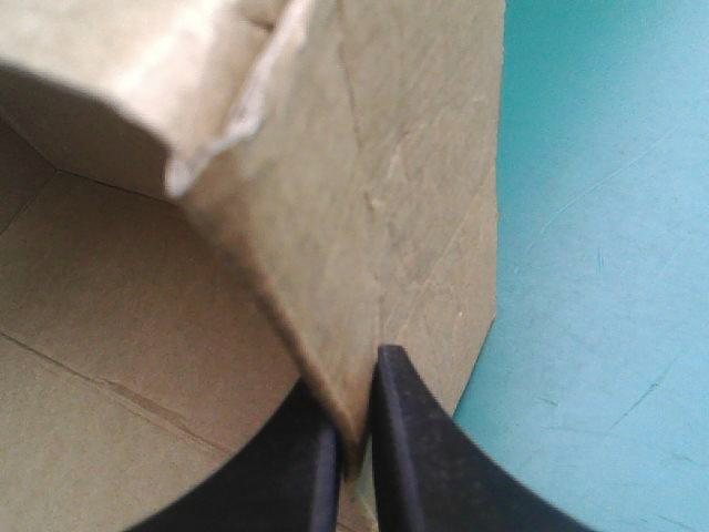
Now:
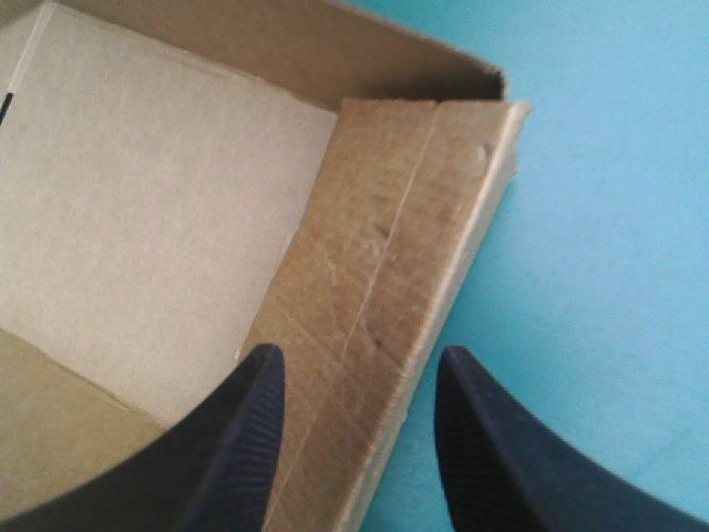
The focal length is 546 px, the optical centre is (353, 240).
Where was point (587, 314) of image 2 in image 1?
out of view
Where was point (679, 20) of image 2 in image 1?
out of view
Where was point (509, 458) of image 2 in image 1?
on the gripper
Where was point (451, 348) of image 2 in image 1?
on the gripper
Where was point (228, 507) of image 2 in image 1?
on the gripper
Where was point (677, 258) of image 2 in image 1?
out of view
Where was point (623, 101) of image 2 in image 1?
out of view
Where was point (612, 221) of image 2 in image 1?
out of view
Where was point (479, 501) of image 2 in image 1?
on the gripper
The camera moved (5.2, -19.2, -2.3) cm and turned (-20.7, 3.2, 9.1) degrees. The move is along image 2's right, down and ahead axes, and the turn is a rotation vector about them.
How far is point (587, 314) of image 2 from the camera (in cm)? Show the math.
Match in image 1: out of view, so can't triangulate
Depth by eye ≈ 23.7 cm
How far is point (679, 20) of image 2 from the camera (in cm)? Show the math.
Match in image 1: out of view, so can't triangulate
Depth by eye ≈ 23.8 cm
